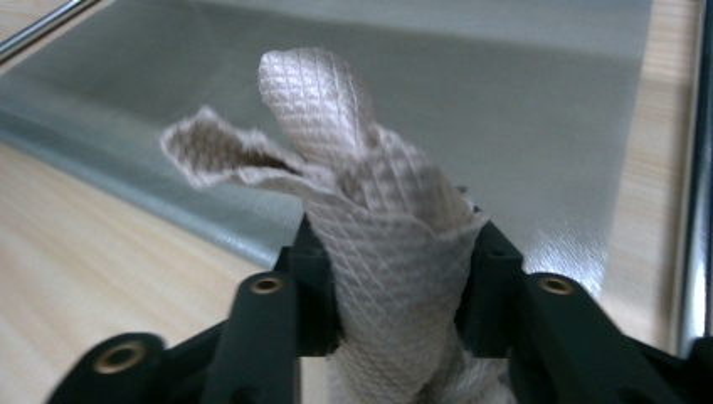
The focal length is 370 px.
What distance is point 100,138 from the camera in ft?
0.748

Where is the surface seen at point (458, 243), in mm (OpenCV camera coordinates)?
(21, 8, 74)

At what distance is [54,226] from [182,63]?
13.9cm

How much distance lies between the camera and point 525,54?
21.3 centimetres

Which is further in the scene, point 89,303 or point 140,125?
point 140,125

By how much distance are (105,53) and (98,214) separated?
6.82 inches

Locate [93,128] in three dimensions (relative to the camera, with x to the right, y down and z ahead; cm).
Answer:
(-17.0, -4.8, 23.5)

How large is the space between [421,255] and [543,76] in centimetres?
17.8

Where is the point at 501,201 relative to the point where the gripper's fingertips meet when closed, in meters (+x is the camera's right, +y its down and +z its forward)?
(0.055, -0.009, 0.047)

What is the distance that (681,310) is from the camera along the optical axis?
0.124 m

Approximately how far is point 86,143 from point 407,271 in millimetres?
243

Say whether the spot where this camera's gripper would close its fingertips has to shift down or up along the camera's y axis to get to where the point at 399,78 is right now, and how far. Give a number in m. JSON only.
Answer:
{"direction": "up", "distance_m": 0.082}

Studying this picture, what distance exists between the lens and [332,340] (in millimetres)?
78

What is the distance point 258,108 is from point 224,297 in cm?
11.8

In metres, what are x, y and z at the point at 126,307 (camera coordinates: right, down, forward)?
(-0.099, 0.045, 0.157)

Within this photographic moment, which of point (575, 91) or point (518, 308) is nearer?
point (518, 308)

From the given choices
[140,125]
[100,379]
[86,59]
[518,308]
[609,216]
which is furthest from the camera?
[86,59]

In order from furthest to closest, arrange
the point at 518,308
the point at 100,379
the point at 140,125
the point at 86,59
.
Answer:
the point at 86,59, the point at 140,125, the point at 518,308, the point at 100,379

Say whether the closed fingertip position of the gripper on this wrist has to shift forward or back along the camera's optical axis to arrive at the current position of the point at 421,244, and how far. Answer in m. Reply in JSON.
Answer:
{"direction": "back", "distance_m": 0.043}

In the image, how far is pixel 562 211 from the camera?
0.499ft

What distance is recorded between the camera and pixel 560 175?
162 millimetres

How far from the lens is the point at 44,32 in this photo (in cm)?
33.2

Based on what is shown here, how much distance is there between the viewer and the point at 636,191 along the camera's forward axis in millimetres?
152

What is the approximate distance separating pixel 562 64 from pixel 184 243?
222 mm

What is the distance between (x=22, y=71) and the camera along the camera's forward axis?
293mm

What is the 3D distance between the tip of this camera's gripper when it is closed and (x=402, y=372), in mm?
44

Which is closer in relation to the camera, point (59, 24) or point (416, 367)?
point (416, 367)
